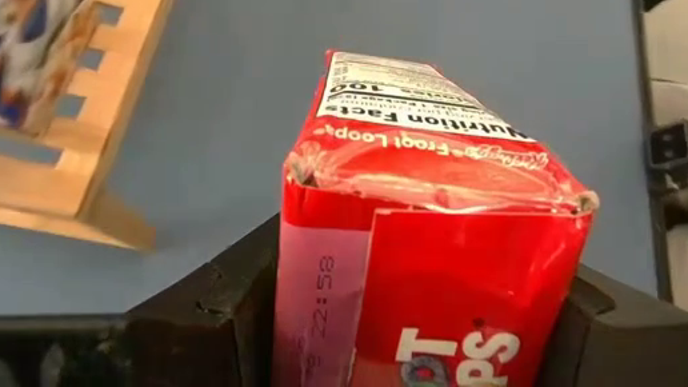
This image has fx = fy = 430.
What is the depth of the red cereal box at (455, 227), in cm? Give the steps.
True size ≈ 4.4 cm
Endpoints: (281, 217), (586, 236)
Size in the image = √((586 - 281)² + (236 - 217)²) = 306 px
Distance = focal length × true size / size in the image = 430 × 4.4 / 306 = 6.2 cm
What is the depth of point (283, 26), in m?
0.434
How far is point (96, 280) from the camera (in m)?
0.329
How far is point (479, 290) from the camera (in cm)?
6.3
